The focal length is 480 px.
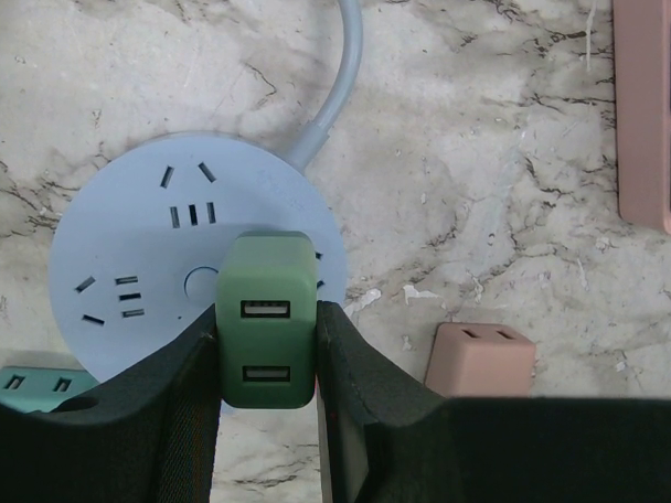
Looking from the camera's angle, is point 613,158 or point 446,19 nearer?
point 446,19

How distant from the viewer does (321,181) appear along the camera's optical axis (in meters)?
0.202

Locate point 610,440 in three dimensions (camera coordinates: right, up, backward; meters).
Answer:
(0.019, -0.013, -0.035)

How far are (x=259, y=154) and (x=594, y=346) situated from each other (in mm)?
208

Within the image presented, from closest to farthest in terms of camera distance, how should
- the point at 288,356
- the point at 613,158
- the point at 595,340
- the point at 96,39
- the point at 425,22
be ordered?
the point at 288,356, the point at 96,39, the point at 425,22, the point at 613,158, the point at 595,340

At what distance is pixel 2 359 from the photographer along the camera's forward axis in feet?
0.614

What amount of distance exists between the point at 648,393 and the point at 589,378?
0.042 metres

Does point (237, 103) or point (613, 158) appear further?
point (613, 158)

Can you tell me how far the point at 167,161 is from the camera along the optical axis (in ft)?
0.510

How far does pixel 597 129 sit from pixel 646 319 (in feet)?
0.356

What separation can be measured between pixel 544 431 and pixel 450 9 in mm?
200

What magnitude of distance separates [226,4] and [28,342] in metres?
0.158

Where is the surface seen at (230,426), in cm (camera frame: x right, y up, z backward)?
(-1.2, -2.0, -5.3)

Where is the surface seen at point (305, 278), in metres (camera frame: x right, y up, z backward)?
(-0.008, -0.007, -0.120)

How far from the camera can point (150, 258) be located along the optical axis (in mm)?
162

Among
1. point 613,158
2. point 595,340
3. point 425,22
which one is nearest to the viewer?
point 425,22

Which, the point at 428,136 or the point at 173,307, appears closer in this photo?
the point at 173,307

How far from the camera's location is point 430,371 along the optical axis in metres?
0.233

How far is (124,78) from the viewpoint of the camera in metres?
0.173

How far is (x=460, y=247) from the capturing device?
227 millimetres

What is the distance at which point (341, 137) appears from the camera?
200 mm

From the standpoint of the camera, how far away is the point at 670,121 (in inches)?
8.03

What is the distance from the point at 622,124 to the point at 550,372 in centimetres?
12.6
